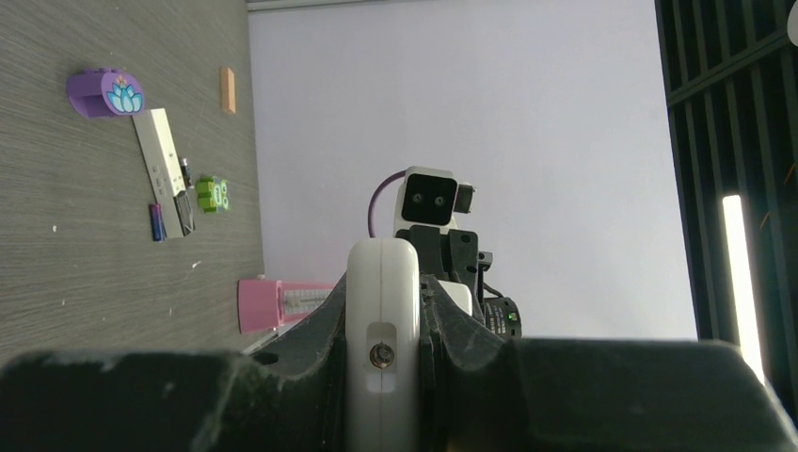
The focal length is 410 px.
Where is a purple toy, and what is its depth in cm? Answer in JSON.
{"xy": [103, 89], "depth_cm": 36.2}
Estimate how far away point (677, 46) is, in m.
2.478
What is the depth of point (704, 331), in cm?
239.6
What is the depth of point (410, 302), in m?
0.092
